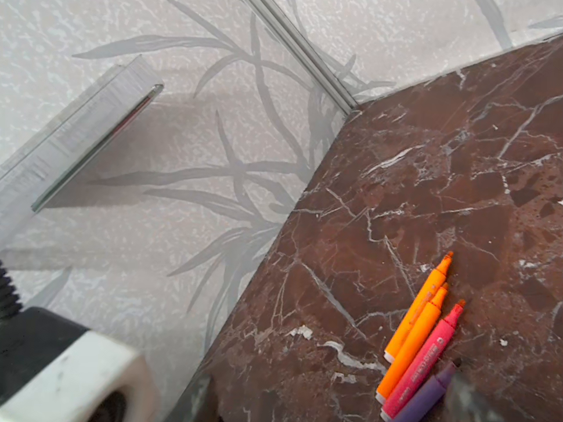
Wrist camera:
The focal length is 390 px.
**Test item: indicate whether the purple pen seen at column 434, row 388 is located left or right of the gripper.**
Right.

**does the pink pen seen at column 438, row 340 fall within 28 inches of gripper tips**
Yep.

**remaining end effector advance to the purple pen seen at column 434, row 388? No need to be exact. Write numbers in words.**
Six inches.

